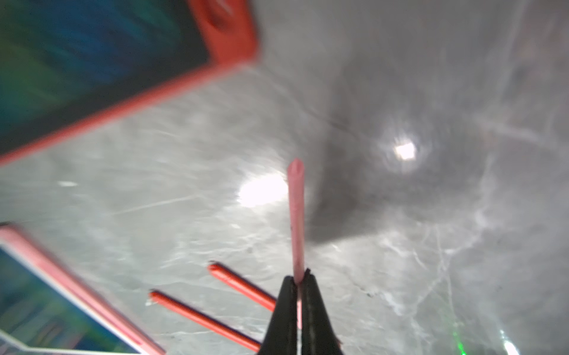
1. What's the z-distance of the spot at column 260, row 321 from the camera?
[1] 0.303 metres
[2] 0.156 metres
2
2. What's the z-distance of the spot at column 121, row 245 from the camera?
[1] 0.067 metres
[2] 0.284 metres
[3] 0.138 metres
3
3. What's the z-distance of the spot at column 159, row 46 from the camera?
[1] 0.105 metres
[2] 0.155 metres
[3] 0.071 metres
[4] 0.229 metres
3
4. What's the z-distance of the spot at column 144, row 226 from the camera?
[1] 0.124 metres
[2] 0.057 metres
1
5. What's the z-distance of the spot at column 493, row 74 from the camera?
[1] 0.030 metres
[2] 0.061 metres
2
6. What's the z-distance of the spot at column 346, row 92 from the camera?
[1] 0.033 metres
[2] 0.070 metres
2
